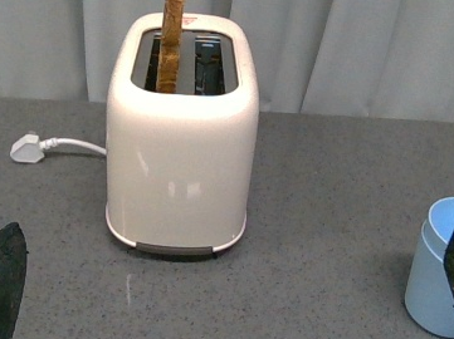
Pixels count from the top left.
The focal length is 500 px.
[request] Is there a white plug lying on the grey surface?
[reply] Yes, a white plug is lying on the grey surface to the left of the toaster.
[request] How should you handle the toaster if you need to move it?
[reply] Grip its outer sides, avoiding the slots and cord
[request] Determine if the toaster seen at (182, 151) is positioned left of the end effector.
[reply] Yep
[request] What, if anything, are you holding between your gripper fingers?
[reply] Nothing
[request] how far do the fingers have to go forward to get to the toaster seen at (182, 151)
Answer in a sentence.
[reply] Along the tool axis, the toaster seen at (182, 151) sits beyond the tool tip by 10.5 inches.
